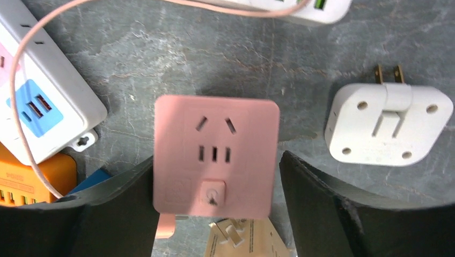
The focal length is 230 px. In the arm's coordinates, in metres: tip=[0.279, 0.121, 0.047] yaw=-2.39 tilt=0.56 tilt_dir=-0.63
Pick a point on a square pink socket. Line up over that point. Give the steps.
Square pink socket: at (217, 131)
Where the gripper would land: (223, 155)
Error right in the image ≈ 0.001 m
Error up in the image ≈ 0.029 m
Image right, in the arm's axes = (cos(yaw), sin(yaw)) = (cos(-2.39), sin(-2.39)) = (-0.731, -0.683)
Image up, in the arm's axes = (-sin(yaw), cos(yaw)) = (0.683, -0.731)
Move = error right * image right + error up * image up = 0.001 * (-0.731, -0.683) + 0.029 * (0.683, -0.731) = (0.019, -0.022) m
Goal = tip + move = (0.279, 0.121) + (0.019, -0.022) = (0.298, 0.099) m
Distance to move = sqrt(0.019^2 + (-0.022)^2) = 0.029 m
Already lined up (within 0.02 m)? 0.029 >= 0.02, so no
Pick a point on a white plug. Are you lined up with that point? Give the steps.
White plug: at (389, 117)
Where the gripper would land: (223, 155)
Error right in the image ≈ 0.102 m
Error up in the image ≈ 0.025 m
Image right, in the arm's axes = (cos(yaw), sin(yaw)) = (cos(-2.39), sin(-2.39)) = (-0.731, -0.683)
Image up, in the arm's axes = (-sin(yaw), cos(yaw)) = (0.683, -0.731)
Move = error right * image right + error up * image up = 0.102 * (-0.731, -0.683) + 0.025 * (0.683, -0.731) = (-0.057, -0.088) m
Goal = tip + move = (0.279, 0.121) + (-0.057, -0.088) = (0.222, 0.033) m
Distance to move = sqrt((-0.057)^2 + (-0.088)^2) = 0.105 m
Lined up (within 0.02 m)? 0.105 >= 0.02, so no
